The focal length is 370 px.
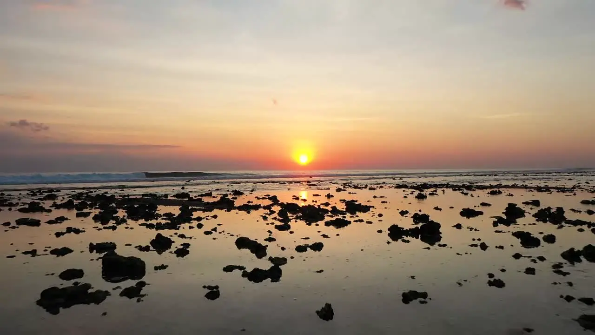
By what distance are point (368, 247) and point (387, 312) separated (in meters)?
8.11

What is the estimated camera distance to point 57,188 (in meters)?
74.6

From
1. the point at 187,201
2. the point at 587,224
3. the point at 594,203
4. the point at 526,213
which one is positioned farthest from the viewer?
the point at 187,201

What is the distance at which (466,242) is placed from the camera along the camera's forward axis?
20.1m

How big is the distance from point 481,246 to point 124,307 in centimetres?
1609

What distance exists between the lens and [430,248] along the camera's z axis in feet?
61.8

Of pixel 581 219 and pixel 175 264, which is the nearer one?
pixel 175 264

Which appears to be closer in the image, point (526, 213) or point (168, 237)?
point (168, 237)

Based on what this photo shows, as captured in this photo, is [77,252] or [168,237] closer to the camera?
[77,252]

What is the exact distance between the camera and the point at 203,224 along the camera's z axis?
87.8ft

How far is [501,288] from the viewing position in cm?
1286

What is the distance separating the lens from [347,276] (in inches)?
563

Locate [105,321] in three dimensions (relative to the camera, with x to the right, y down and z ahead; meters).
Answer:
(-5.43, 4.35, 10.54)

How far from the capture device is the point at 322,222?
27.7 m

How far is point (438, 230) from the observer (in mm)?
22266

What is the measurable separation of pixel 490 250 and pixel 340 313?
11.0 metres

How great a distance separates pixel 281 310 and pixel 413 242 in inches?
449

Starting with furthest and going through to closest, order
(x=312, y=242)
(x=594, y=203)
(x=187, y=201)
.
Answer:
(x=187, y=201), (x=594, y=203), (x=312, y=242)

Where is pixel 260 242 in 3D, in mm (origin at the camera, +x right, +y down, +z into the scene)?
(-2075, 4163, 20641)

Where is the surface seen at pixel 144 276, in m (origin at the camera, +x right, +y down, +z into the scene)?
(-6.06, 4.29, 14.72)

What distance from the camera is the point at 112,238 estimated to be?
22281 millimetres

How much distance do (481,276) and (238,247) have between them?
37.2 ft

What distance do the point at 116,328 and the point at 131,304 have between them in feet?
5.90
